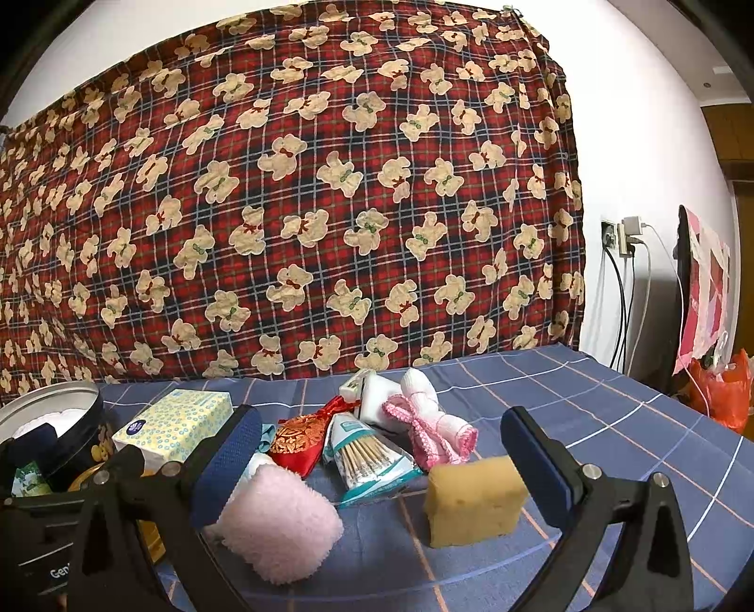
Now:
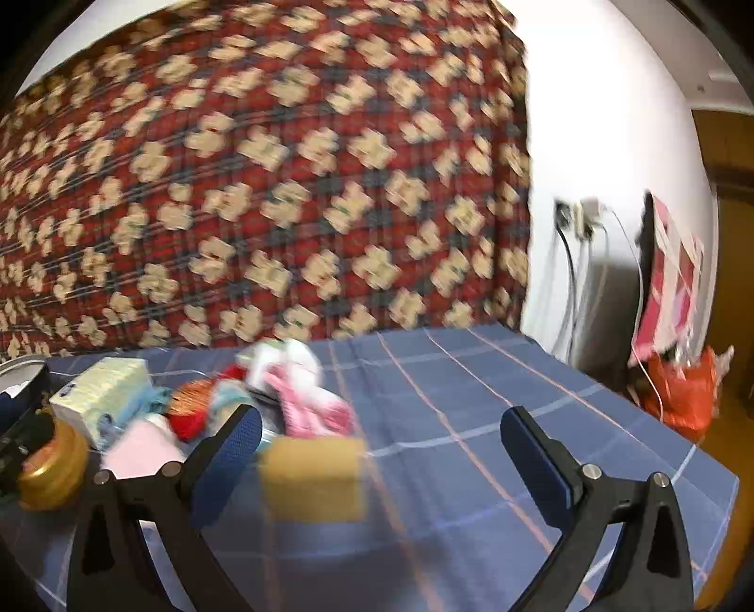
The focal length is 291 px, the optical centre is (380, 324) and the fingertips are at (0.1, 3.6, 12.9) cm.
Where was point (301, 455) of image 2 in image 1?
[468, 477]
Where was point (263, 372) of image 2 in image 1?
[384, 403]
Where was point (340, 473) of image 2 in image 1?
[512, 489]
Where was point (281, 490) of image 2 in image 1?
[452, 513]
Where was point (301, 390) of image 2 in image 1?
[431, 418]
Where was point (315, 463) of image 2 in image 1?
[484, 482]
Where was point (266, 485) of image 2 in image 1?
[439, 510]
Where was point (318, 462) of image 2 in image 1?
[487, 481]
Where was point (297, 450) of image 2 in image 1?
[462, 473]
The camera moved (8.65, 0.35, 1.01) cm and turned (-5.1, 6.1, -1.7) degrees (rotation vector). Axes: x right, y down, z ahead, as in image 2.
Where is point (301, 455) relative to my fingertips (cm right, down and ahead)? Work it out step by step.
Match in image 1: (468, 477)
Lens distortion: too large to triangulate
Depth by eye ≈ 16.0 cm
Right of the camera ≈ -4.8 cm
Down from the camera ≈ 8.0 cm
Offset = (right, down, depth) − fingertips = (-4.8, 8.0, 16.0) − (0.1, 3.6, 12.9) = (-4.9, 4.4, 3.1) cm
Would the fingertips close on that exact spot? no
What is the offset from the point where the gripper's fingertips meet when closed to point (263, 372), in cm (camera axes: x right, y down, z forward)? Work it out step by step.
Match in image 1: (384, 403)
Lens distortion: too large to triangulate
Depth by eye ≈ 28.7 cm
Right of the camera ≈ -12.4 cm
Down from the camera ≈ 5.0 cm
Offset = (right, down, depth) − fingertips = (-12.4, 5.0, 28.7) − (0.1, 3.6, 12.9) = (-12.5, 1.4, 15.8) cm
Would the fingertips close on that exact spot? no
